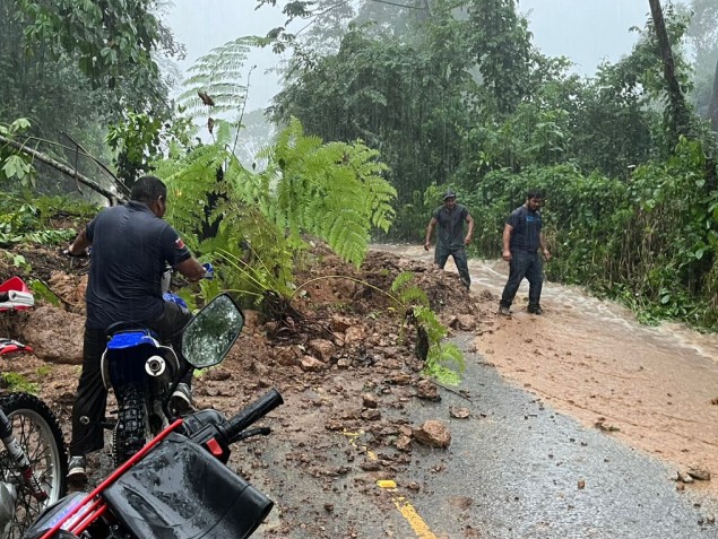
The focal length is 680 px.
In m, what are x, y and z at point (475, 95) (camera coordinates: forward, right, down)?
(20.07, 3.27, -4.97)

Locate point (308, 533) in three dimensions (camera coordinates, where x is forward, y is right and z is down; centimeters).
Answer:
(357, -27, 141)

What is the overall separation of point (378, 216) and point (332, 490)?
3.24 metres

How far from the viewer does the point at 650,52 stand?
1743 centimetres

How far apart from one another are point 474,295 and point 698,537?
6.86 meters

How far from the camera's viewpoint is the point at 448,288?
970 cm

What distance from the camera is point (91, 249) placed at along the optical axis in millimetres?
3718

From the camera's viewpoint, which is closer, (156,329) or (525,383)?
(156,329)

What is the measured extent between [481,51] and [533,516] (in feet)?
60.1

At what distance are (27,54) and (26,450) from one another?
850cm

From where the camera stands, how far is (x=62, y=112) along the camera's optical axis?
19.2 metres

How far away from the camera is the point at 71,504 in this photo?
138 centimetres

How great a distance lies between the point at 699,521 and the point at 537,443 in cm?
123

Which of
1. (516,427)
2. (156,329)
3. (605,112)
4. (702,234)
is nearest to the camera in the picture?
(156,329)

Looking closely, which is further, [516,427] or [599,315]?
[599,315]

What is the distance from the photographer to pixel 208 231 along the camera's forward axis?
6.40m

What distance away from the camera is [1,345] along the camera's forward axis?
317 cm

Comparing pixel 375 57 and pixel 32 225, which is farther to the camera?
pixel 375 57

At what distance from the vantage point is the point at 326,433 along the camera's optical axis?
4.85 m

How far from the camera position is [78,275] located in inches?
287

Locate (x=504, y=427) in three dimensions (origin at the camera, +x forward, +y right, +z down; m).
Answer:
(5.29, 1.10, 1.22)

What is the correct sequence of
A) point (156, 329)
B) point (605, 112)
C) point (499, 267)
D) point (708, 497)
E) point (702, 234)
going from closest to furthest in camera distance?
point (156, 329) < point (708, 497) < point (702, 234) < point (499, 267) < point (605, 112)

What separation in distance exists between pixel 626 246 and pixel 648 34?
9.31m
